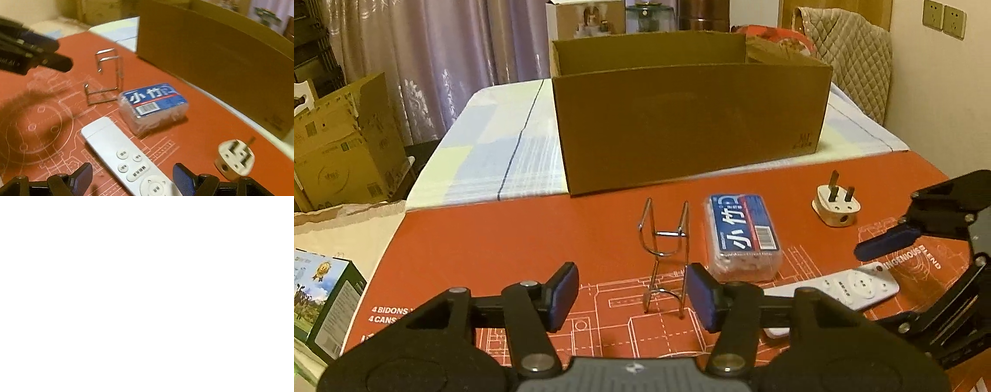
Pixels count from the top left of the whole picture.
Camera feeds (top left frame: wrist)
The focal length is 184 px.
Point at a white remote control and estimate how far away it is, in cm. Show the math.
Location: (131, 166)
Endpoints: (120, 182), (146, 156)
Span in pixels = sqrt((146 - 120)^2 + (182 - 156)^2) = 37 px
Physical span: about 3.7 cm
Depth = focal length * physical span / span in pixels = 184 * 3.7 / 37 = 18.4 cm
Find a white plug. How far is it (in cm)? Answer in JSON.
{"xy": [234, 157], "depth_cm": 18.8}
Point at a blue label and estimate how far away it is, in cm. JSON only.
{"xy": [154, 104], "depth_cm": 22.0}
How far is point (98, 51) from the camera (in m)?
0.37
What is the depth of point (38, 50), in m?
0.15
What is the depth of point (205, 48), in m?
0.26
